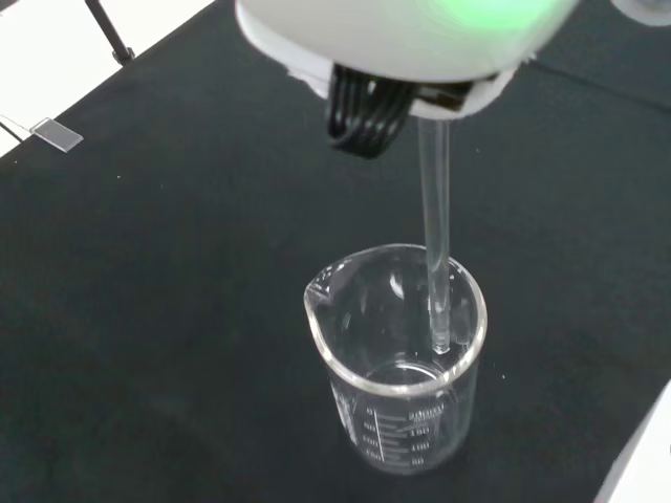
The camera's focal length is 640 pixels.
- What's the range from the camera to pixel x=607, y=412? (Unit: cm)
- 30.7 centimetres
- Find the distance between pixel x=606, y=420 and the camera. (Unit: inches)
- 12.0 inches
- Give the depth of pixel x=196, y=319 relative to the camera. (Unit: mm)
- 369 millimetres
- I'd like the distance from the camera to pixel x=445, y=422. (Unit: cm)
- 26.0 centimetres
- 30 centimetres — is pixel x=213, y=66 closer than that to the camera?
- Nope
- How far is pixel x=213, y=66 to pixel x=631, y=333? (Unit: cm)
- 36.5 centimetres
